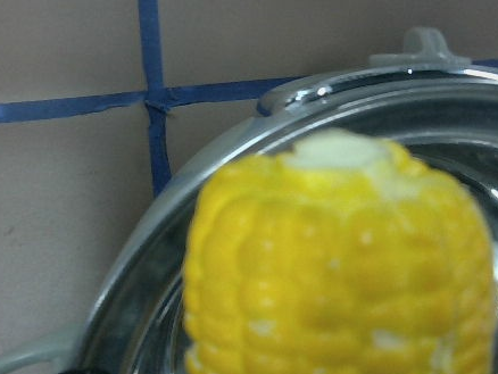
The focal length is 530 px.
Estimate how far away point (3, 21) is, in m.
0.270
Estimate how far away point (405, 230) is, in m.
0.100
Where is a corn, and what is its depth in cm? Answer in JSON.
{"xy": [338, 274], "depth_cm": 9.6}
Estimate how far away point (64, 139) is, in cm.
27.5
